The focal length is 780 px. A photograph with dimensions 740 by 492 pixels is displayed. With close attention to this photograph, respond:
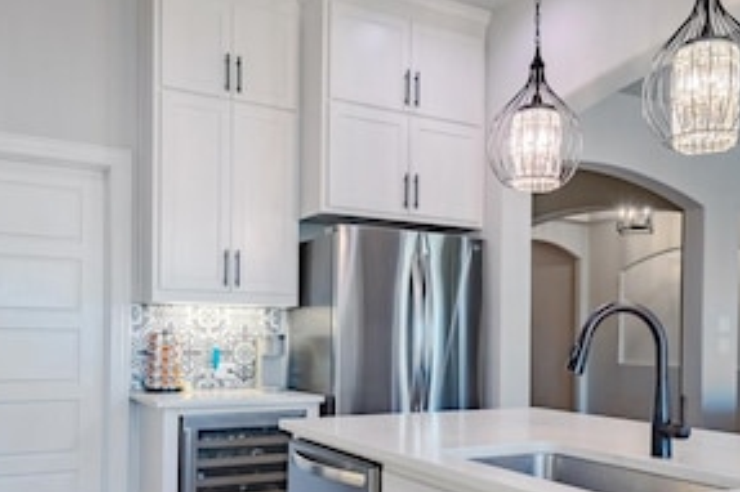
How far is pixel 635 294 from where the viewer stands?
8935mm

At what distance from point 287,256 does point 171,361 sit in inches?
32.4

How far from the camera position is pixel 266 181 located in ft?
13.8

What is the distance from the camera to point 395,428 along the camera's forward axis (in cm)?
240

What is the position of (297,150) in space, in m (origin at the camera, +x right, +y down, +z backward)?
(-0.38, -0.49, -4.31)

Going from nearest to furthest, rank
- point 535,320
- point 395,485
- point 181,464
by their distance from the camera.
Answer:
point 395,485 → point 181,464 → point 535,320

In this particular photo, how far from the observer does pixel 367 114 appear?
4231 mm

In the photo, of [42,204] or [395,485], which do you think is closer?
[395,485]

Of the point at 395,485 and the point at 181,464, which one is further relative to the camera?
the point at 181,464

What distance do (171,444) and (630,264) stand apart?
6.70 meters

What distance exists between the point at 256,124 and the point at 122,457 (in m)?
1.87

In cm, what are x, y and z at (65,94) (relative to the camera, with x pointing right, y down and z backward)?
(-152, -74, -418)

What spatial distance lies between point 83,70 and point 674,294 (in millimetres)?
6476

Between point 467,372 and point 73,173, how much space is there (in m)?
2.31

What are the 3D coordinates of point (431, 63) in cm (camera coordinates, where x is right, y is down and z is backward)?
(35, -99, -446)

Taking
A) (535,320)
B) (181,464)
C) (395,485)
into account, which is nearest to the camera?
(395,485)

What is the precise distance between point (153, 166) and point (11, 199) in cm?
74

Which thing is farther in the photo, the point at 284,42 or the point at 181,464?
the point at 284,42

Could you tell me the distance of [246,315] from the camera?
447 cm

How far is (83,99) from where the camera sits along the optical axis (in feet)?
13.8

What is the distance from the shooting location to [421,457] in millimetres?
1841

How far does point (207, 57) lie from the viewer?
412 cm

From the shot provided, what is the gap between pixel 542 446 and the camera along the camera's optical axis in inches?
83.0
